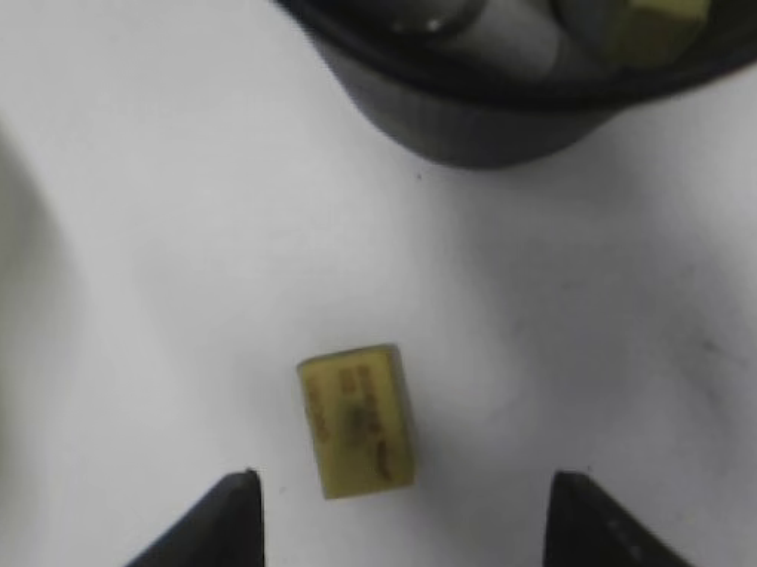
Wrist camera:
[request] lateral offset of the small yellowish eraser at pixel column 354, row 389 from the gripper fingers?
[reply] 1.0 centimeters left or so.
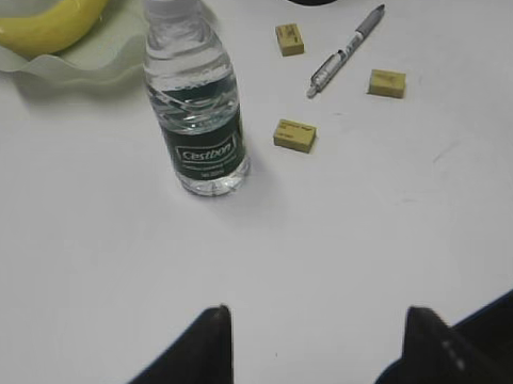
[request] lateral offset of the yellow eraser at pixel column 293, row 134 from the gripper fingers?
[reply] 1.4 centimeters left or so.
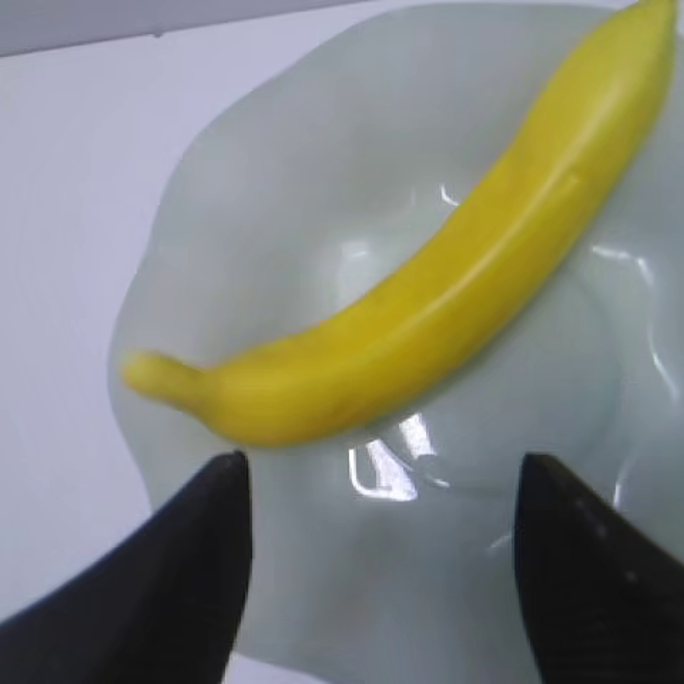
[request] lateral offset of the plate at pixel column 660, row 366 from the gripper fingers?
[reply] 9.5 centimeters right or so.
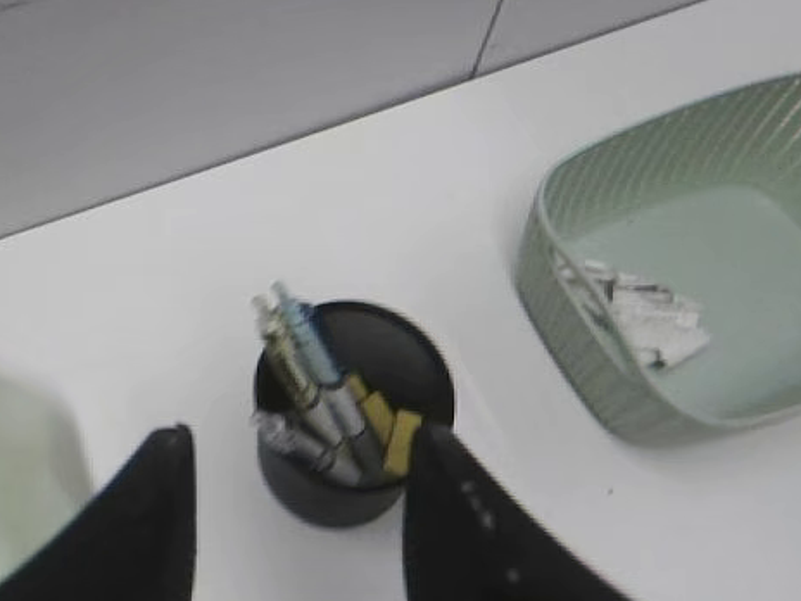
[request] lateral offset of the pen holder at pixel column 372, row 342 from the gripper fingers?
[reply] 3.5 centimeters right or so.
